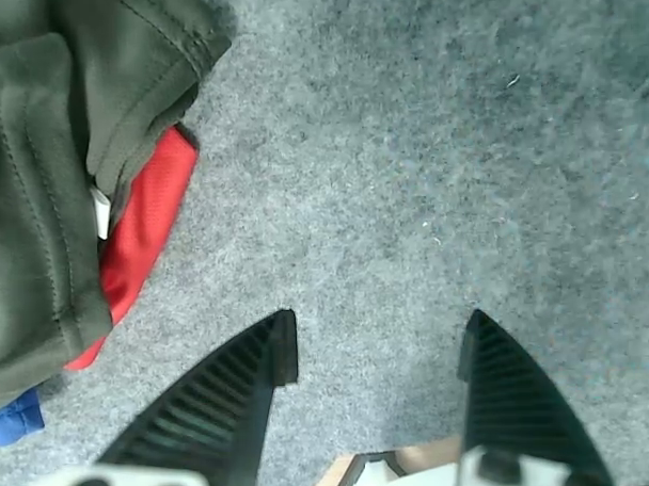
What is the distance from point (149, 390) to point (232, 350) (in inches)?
4.21

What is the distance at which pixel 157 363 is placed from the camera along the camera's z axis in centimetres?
19.5

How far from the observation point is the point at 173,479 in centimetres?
7.3

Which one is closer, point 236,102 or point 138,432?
point 138,432

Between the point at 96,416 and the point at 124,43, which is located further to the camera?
the point at 96,416

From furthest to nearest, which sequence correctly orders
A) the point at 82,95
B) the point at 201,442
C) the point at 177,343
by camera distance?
the point at 177,343 > the point at 82,95 > the point at 201,442

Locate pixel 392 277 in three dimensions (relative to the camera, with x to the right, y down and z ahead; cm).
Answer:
(2.7, 1.4, 19.2)

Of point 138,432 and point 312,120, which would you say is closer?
point 138,432

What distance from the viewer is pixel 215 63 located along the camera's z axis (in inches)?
5.99

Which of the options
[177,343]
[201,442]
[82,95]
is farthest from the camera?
[177,343]

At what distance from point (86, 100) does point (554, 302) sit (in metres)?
0.19

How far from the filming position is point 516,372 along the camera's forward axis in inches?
3.83

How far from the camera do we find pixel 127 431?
0.09 m

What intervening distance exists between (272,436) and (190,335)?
0.06 meters

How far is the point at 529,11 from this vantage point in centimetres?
15.9

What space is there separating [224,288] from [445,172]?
0.307 ft

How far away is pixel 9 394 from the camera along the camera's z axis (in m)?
0.14

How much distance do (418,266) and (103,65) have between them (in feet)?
0.42

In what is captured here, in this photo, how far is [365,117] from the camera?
6.57 inches

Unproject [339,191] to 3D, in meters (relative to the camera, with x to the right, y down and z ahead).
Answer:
(0.006, -0.019, 0.175)

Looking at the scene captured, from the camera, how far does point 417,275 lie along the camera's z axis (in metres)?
0.19

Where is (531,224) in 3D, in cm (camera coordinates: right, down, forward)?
(7.9, -0.7, 18.8)

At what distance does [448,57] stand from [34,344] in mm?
153
